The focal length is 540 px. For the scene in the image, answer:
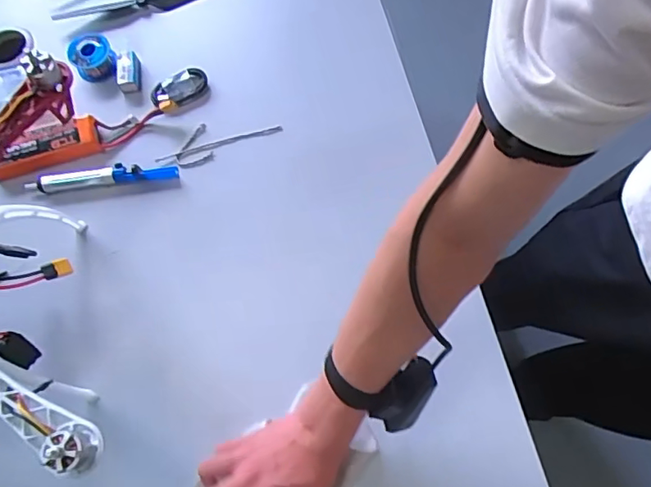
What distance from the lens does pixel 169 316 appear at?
63.1 centimetres

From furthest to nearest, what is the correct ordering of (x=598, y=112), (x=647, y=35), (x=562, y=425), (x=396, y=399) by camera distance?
1. (x=562, y=425)
2. (x=396, y=399)
3. (x=598, y=112)
4. (x=647, y=35)

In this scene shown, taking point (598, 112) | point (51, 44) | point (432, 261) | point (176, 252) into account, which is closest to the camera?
point (598, 112)

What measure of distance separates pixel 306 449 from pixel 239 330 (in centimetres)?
20.3

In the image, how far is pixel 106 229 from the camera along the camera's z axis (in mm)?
634

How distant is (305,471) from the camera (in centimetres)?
48.8

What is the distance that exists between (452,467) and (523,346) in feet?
2.176

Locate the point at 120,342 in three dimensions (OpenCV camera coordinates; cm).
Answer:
(-23.1, 11.1, 60.5)

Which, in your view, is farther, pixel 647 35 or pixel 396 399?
pixel 396 399

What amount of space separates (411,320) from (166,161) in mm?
413

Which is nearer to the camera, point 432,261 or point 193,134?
point 432,261

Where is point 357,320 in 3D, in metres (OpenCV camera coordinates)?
(0.024, 0.057, 0.400)

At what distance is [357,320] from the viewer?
15.78 inches

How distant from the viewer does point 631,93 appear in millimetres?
226

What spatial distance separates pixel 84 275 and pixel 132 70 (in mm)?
273

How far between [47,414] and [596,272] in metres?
0.520

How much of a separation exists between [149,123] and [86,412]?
350 mm

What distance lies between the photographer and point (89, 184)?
0.646 metres

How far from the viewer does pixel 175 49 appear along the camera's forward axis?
79.6cm

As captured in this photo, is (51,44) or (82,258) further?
(51,44)

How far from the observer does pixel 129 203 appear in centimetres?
64.2

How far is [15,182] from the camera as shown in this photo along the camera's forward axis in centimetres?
64.4

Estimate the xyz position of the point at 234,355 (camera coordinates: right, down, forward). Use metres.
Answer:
(-0.109, 0.134, 0.646)
